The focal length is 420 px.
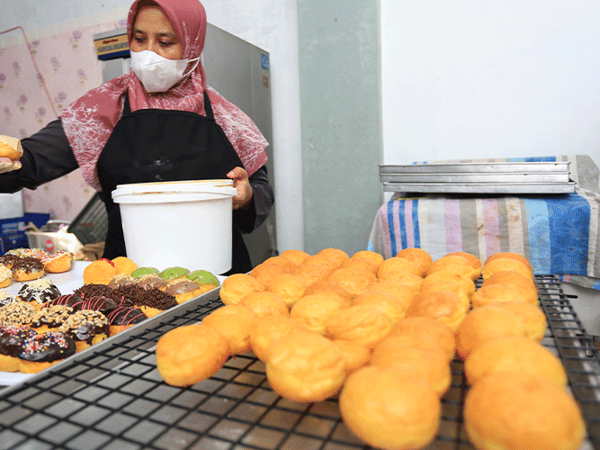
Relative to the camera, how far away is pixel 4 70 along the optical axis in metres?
4.17

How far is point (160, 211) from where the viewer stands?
1053 millimetres

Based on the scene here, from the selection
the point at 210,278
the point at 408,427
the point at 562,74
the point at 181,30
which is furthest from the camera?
the point at 562,74

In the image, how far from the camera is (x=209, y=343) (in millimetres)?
538

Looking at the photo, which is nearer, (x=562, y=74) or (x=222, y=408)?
(x=222, y=408)

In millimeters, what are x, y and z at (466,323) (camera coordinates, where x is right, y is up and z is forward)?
(223, -132, 562)

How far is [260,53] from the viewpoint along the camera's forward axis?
9.58 ft

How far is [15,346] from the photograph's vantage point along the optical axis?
654 mm

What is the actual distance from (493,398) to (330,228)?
2.44 m

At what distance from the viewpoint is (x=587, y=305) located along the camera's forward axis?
68.5 inches

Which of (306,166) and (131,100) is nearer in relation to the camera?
(131,100)

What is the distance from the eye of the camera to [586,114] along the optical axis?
2.34m

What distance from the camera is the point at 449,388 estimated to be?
0.49 m

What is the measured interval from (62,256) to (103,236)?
1491 mm

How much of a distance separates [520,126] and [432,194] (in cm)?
86

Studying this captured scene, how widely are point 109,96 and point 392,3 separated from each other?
186cm

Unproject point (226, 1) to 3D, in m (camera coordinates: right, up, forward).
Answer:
(-0.56, 1.70, 3.16)

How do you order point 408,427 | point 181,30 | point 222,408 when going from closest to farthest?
point 408,427
point 222,408
point 181,30

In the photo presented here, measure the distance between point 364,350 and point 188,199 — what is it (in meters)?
0.64

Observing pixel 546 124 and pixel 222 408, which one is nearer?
pixel 222 408

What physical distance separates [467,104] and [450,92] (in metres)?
0.13

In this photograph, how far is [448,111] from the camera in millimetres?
2588

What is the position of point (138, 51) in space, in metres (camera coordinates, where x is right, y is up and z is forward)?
(-0.62, 0.67, 1.60)
